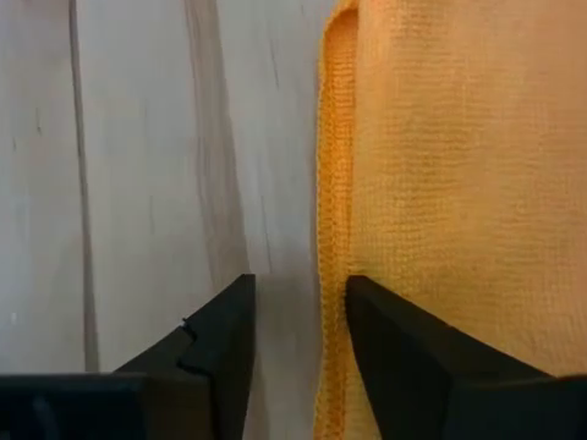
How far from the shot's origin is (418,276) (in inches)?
3.98

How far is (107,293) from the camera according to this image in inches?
3.77

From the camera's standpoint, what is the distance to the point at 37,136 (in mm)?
100

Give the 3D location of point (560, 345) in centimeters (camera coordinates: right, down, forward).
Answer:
(6.7, 3.2, 10.3)

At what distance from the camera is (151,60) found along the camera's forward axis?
4.11 inches

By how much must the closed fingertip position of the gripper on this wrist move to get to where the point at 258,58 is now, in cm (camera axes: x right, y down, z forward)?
(-1.3, -6.6, 0.1)

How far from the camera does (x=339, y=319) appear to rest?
10.0 centimetres

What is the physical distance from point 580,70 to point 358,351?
0.098 metres

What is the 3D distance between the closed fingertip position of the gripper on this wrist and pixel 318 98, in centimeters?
5.4

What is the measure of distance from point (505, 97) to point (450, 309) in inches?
2.35

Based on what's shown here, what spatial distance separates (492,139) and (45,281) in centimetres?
12.2

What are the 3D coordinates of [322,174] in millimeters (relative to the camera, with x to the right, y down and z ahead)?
(7, -12, 104)

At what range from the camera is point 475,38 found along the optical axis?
0.367ft

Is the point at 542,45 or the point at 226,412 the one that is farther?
the point at 542,45

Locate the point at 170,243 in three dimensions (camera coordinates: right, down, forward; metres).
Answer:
(-0.031, 0.006, 0.099)

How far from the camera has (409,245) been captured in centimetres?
10.1

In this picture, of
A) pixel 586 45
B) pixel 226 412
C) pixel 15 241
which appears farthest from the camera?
pixel 586 45

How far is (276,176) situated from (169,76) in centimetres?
4.0

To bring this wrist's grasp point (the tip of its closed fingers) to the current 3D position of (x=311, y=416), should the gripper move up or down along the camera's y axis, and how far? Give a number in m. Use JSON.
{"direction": "down", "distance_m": 0.030}

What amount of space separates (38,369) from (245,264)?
5.7cm

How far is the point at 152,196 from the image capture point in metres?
0.100

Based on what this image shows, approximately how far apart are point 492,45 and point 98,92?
108 mm

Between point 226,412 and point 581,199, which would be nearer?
point 226,412

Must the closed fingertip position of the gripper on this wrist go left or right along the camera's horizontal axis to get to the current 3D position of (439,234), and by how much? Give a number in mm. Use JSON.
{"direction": "right", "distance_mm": 34}

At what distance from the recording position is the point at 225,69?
0.108m

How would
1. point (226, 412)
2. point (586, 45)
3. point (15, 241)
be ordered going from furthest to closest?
point (586, 45) > point (15, 241) > point (226, 412)
